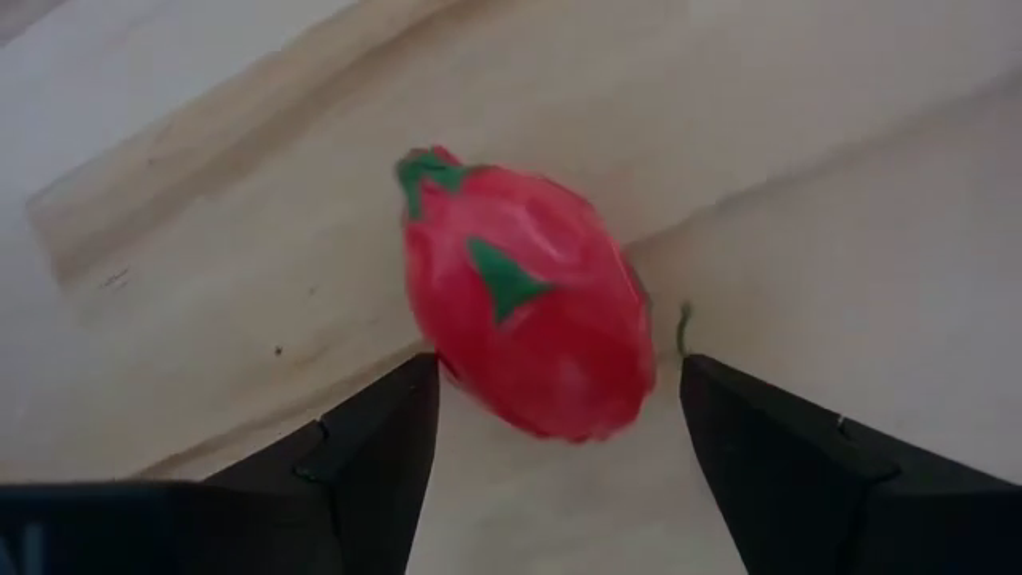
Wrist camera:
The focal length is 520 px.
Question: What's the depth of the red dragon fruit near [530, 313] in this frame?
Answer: 0.097 m or so.

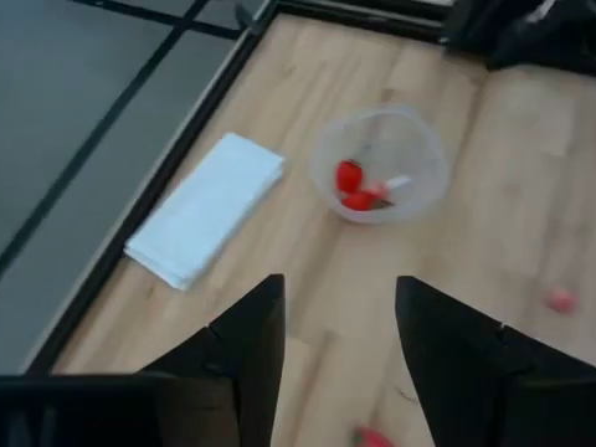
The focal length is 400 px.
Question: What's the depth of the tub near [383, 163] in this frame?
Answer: 0.585 m or so.

